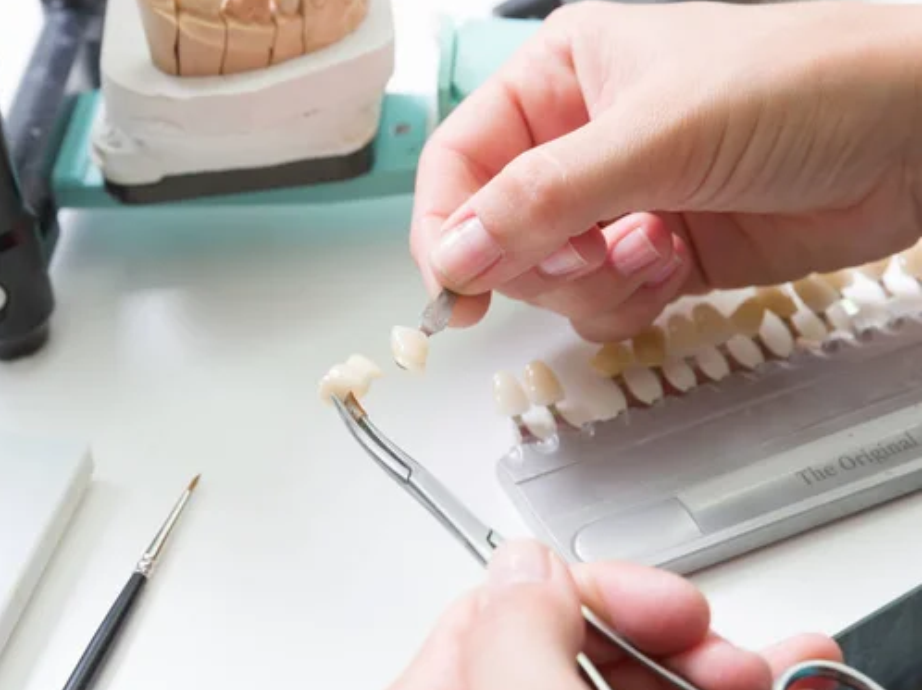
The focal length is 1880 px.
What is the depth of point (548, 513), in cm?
42.0
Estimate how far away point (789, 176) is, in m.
0.442
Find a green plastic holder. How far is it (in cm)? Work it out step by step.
Pixel: (389, 141)
Edges: (56, 200), (537, 26)
Apparent size = sqrt((537 - 56)^2 + (200 - 26)^2) = 512 px
Physical size ≈ 13.8 cm
Depth = focal length * physical size / apparent size = 1880 * 13.8 / 512 = 50.7 cm
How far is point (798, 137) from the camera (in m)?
0.428
